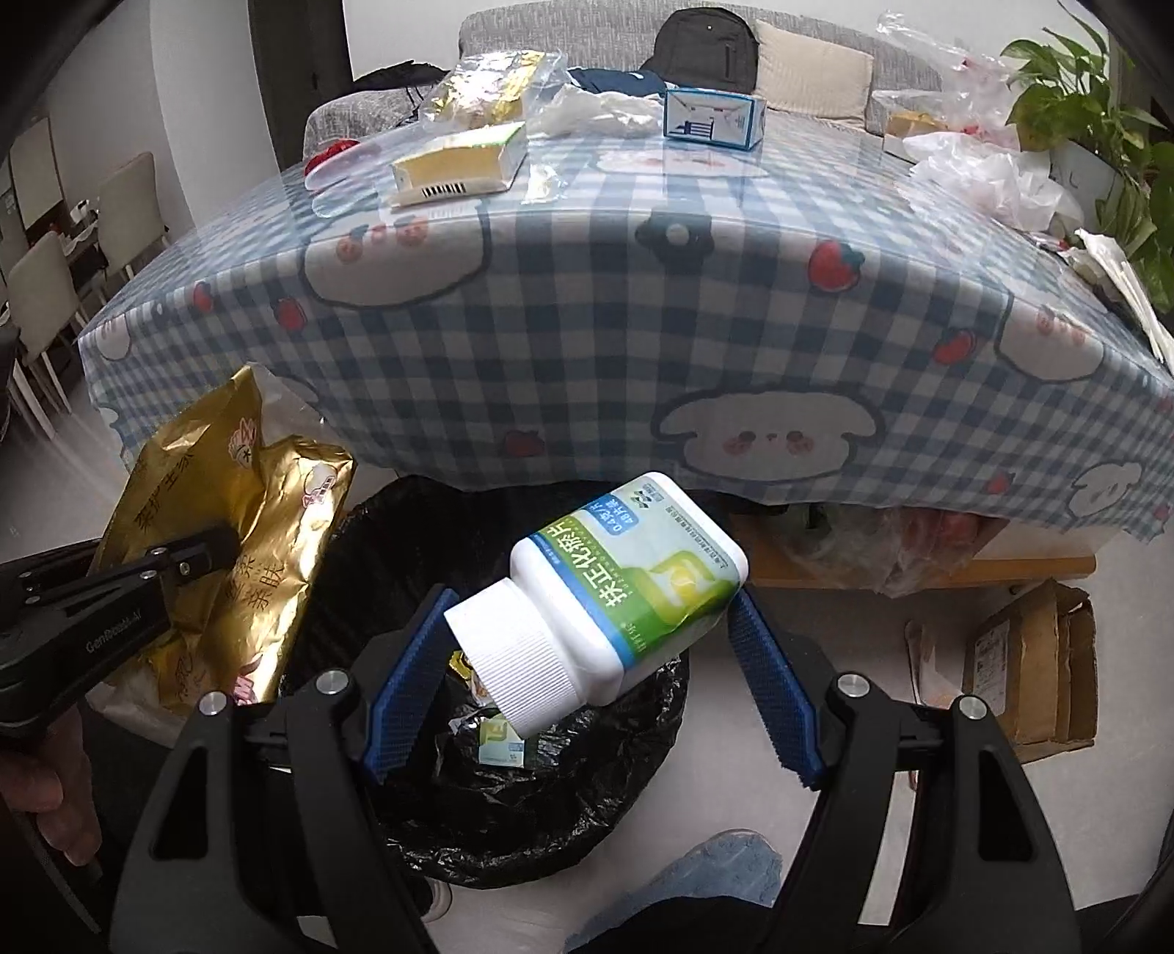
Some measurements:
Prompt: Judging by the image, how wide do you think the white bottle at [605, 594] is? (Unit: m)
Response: 0.042 meters

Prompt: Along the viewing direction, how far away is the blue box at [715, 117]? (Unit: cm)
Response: 23.7 centimeters

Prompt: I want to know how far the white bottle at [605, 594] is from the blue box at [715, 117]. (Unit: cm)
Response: 32.4 centimeters

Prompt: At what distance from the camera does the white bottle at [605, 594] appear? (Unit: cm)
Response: 9.4 centimeters

